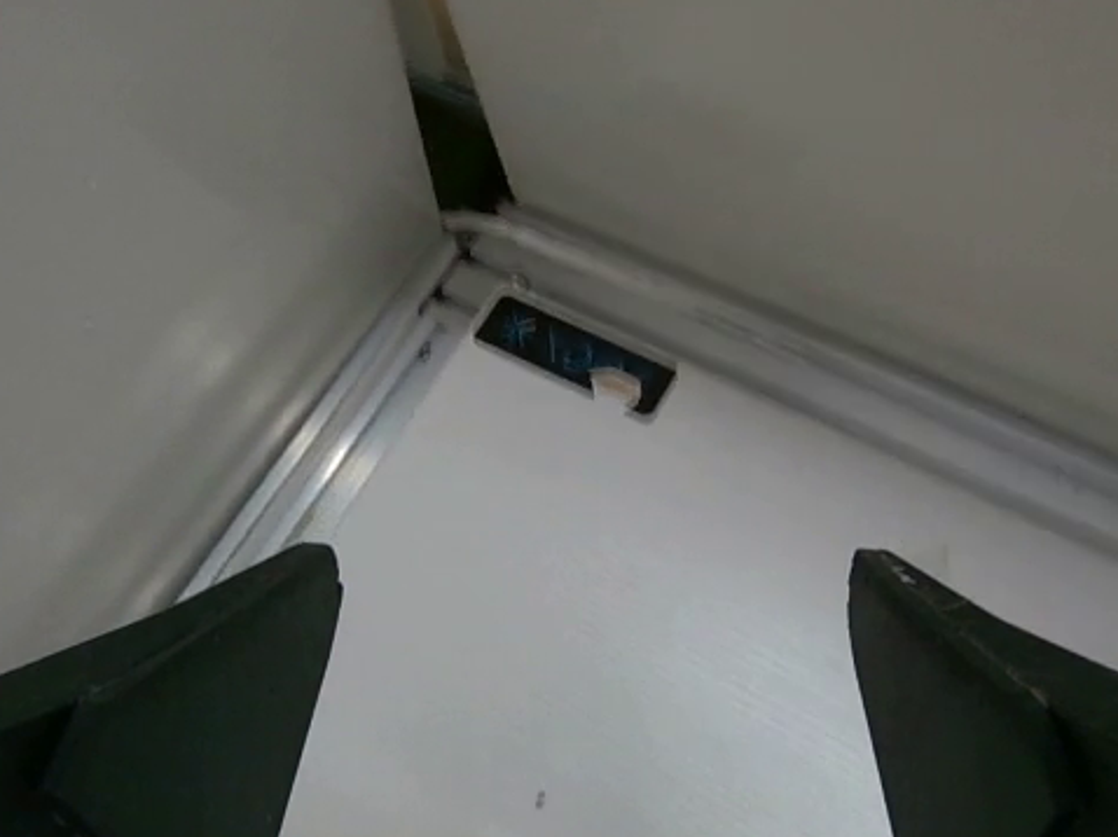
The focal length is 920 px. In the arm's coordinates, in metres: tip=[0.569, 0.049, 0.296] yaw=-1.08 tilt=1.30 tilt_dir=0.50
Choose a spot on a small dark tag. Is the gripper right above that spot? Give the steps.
Small dark tag: at (567, 351)
Going straight down, the gripper lands at: (636, 759)
Gap right in the image ~ -0.037 m
Gap up in the image ~ 0.208 m
Image right, in the arm's axes = (cos(yaw), sin(yaw)) = (cos(-1.08), sin(-1.08)) = (0.471, -0.882)
Image up, in the arm's axes = (-sin(yaw), cos(yaw)) = (0.882, 0.471)
Move = gap right * image right + gap up * image up = -0.037 * (0.471, -0.882) + 0.208 * (0.882, 0.471) = (0.166, 0.131) m
Goal = tip + move = (0.569, 0.049) + (0.166, 0.131) = (0.735, 0.180) m
Length of the move = sqrt(0.166**2 + 0.131**2) = 0.211 m
Lined up (within 0.02 m)? 0.211 >= 0.02, so no
